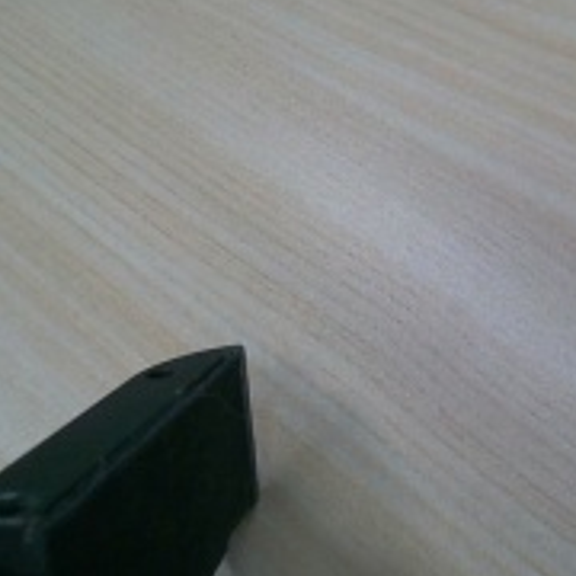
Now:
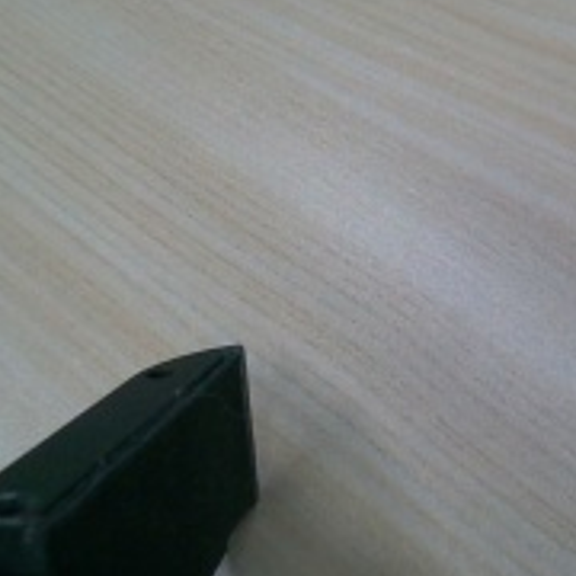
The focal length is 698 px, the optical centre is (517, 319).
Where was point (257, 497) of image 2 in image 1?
on the gripper
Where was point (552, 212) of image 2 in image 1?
[554, 207]
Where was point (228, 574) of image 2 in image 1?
[229, 570]
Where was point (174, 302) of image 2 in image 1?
[178, 293]
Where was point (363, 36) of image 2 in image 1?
[368, 31]
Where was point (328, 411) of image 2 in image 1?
[330, 401]
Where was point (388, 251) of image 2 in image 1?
[391, 244]
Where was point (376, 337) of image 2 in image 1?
[378, 329]
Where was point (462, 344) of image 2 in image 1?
[464, 336]
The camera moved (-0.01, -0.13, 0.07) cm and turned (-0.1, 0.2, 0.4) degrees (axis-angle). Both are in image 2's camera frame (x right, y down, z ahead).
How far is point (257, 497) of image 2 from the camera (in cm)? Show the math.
Same point in image 1: it moves with the camera, so can't triangulate
Depth by eye: about 9.9 cm
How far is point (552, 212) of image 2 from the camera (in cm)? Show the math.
Same point in image 1: (554, 207)
Lens distortion: small
Corrected for the turn = (554, 207) rotated by (0.1, -0.2, -0.4) degrees = (551, 206)
Parallax in y = 206 - 212 = -6 px, too small to triangulate
Depth by eye: about 12.0 cm
